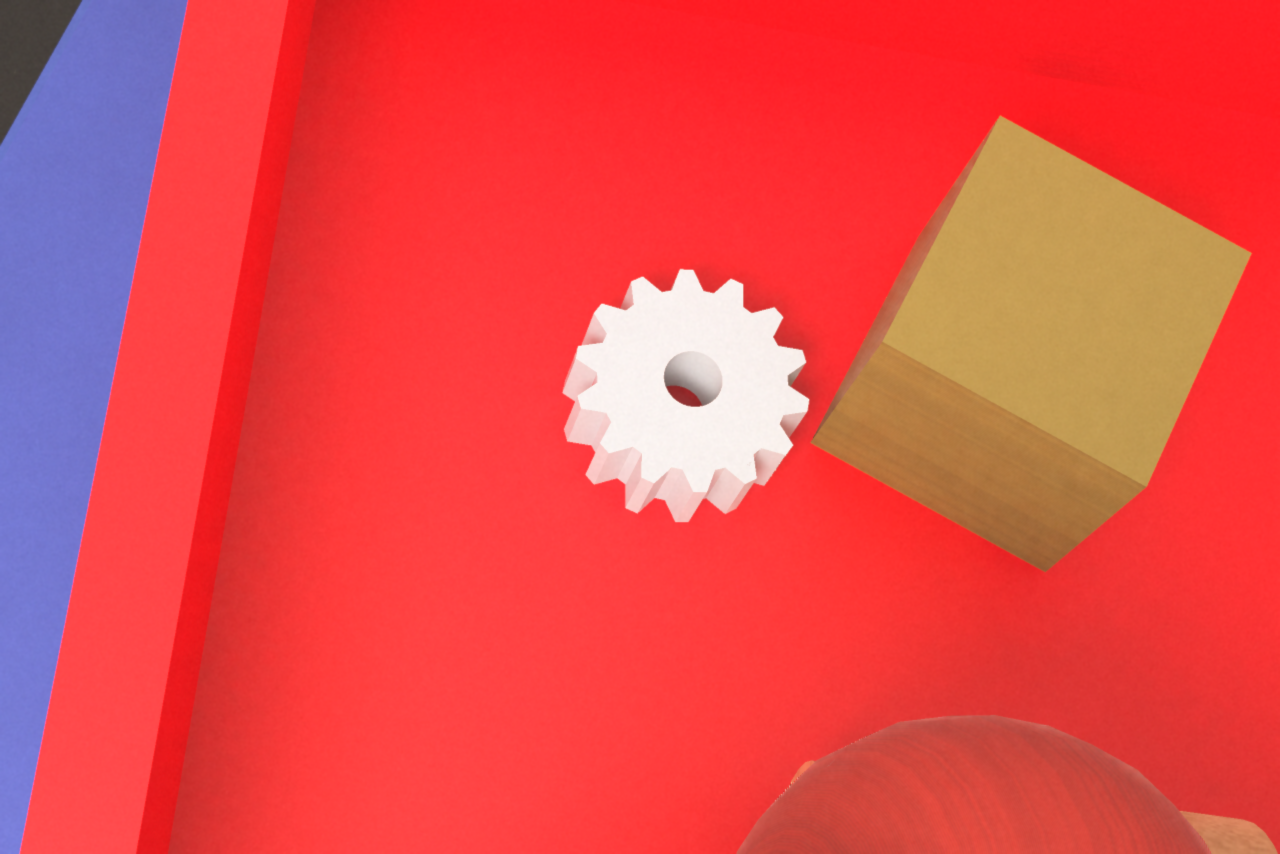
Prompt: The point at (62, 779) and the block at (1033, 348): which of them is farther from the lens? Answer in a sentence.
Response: Of the point at (62, 779) and the block at (1033, 348), the one with the larger depth is the block at (1033, 348).

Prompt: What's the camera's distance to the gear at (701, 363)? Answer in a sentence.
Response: The gear at (701, 363) has a depth from the camera of 36.2 cm.

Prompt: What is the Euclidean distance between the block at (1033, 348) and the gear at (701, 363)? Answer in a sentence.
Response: A string stretched from the block at (1033, 348) to the gear at (701, 363) would measure 5.5 cm.

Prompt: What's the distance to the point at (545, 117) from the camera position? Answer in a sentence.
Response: Judging by eye, the point at (545, 117) is 38.6 cm from the camera.

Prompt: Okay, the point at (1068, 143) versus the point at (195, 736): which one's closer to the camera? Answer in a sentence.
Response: Of the point at (1068, 143) and the point at (195, 736), the camera is closer to the point at (195, 736).

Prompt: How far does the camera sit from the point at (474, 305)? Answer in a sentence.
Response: The distance from the camera to the point at (474, 305) is 37.2 cm.

